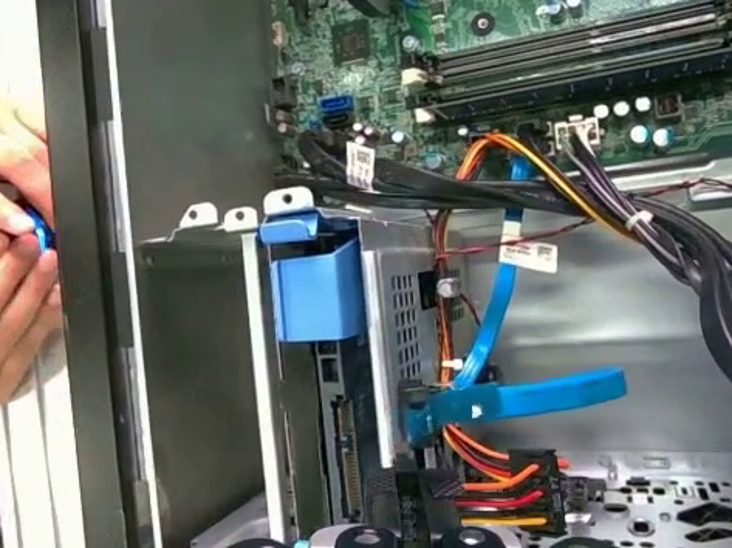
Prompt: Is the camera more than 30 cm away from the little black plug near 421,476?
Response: No

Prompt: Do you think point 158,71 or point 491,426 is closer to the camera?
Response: point 158,71

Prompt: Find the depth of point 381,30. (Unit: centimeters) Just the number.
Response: 32.7

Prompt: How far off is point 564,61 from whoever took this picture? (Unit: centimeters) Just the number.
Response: 28.6

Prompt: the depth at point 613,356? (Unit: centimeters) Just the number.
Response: 30.7

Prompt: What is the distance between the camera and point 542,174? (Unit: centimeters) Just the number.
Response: 25.2

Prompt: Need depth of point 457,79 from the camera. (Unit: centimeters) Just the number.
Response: 30.5

